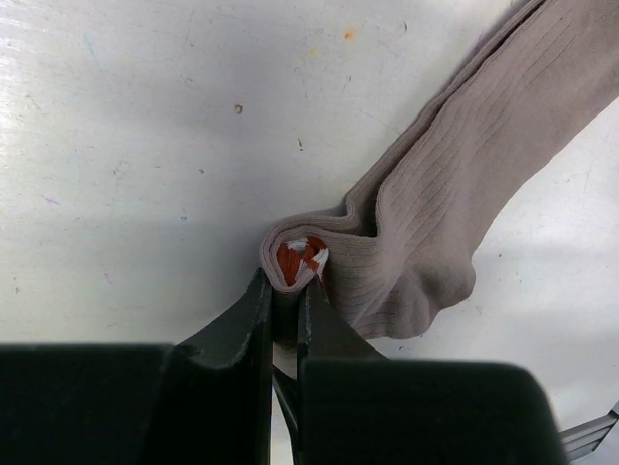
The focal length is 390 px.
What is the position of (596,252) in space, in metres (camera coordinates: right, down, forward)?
(0.206, 0.014, 0.279)

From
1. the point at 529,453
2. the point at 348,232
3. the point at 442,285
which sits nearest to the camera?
the point at 529,453

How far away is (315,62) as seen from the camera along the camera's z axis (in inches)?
4.97

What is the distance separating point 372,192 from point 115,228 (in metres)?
0.095

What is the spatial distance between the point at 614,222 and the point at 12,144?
0.334m

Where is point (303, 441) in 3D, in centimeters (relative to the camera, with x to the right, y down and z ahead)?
(0.0, 1.7, 3.1)

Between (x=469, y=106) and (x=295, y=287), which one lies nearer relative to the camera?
(x=295, y=287)

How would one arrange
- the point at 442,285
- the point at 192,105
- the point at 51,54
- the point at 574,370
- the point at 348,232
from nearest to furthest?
1. the point at 51,54
2. the point at 192,105
3. the point at 348,232
4. the point at 442,285
5. the point at 574,370

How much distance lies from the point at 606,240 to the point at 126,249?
308 mm

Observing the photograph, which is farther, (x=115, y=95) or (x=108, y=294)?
(x=108, y=294)

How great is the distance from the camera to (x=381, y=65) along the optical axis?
137 millimetres

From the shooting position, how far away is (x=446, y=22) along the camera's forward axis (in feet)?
0.458

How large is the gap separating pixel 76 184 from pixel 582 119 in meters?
0.222

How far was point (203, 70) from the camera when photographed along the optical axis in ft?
0.371

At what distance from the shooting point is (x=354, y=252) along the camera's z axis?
15.3 cm

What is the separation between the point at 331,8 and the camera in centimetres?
12.0

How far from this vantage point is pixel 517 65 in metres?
0.161

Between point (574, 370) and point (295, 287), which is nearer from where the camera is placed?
point (295, 287)

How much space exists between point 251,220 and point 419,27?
9.0cm

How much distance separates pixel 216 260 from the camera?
14.5 centimetres

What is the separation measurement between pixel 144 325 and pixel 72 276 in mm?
33

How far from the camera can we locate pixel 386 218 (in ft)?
0.520

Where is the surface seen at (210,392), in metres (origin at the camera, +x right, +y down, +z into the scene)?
(-0.011, 0.018, 0.045)
